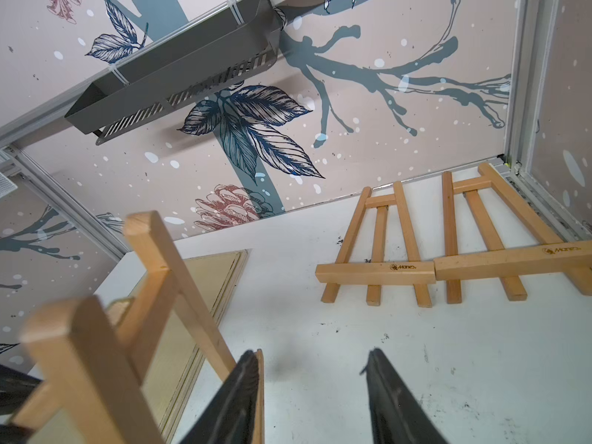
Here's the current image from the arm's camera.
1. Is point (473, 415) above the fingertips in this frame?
No.
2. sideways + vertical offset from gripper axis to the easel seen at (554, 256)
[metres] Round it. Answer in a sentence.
It's 0.30 m to the right and 0.09 m down.
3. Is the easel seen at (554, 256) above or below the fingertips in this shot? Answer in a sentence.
The easel seen at (554, 256) appears above the fingertips in the shot.
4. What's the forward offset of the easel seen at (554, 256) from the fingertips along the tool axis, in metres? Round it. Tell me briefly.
0.20 m ahead.
